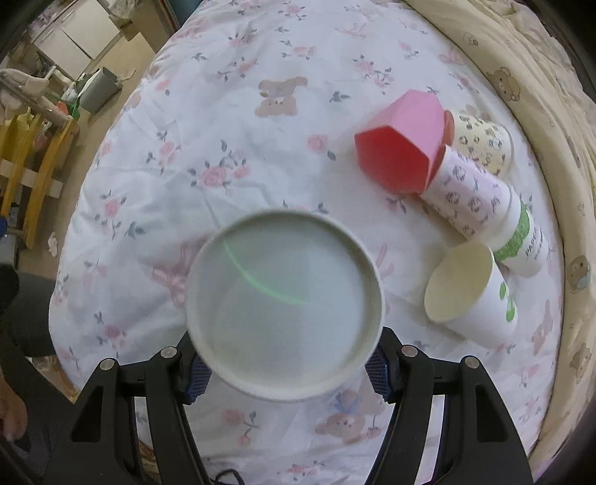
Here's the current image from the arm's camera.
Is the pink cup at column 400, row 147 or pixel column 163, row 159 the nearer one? the pink cup at column 400, row 147
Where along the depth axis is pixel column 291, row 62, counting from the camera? 20cm
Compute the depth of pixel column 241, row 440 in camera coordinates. 16cm
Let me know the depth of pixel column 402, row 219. 18cm
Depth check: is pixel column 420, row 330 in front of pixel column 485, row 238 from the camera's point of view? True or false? false
